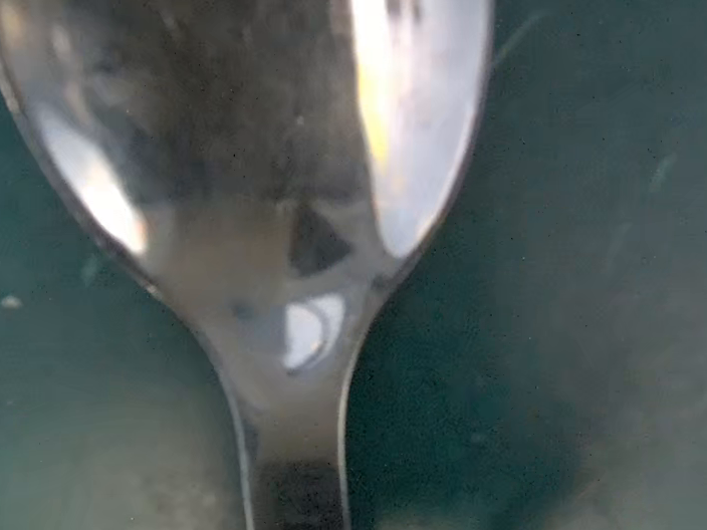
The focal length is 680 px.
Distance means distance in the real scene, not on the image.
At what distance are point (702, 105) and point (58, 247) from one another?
0.235 ft

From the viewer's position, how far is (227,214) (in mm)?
68

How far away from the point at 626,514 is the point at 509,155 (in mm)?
47

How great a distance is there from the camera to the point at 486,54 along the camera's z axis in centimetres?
6.7

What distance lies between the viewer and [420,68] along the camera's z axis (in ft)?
0.214

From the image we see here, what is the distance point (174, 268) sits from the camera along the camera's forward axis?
0.230 feet

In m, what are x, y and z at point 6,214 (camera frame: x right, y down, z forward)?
(-0.039, -0.005, 0.076)

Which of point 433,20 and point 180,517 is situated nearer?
point 433,20

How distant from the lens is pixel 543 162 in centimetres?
7.5

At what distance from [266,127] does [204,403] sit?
0.034m

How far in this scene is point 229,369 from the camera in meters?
0.074

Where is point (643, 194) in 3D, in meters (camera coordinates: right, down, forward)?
(0.032, -0.007, 0.076)

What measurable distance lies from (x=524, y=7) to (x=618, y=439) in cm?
4.9

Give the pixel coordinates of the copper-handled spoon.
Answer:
(221, 39)

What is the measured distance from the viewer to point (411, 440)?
0.083 metres

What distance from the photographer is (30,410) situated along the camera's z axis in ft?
0.269
